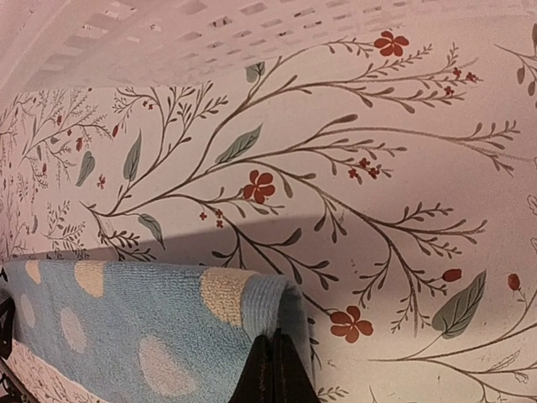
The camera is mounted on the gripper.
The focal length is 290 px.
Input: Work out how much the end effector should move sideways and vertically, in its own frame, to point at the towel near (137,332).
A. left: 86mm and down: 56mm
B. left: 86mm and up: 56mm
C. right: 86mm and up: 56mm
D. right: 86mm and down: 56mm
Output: A
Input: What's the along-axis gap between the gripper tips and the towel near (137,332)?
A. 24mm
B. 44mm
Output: B
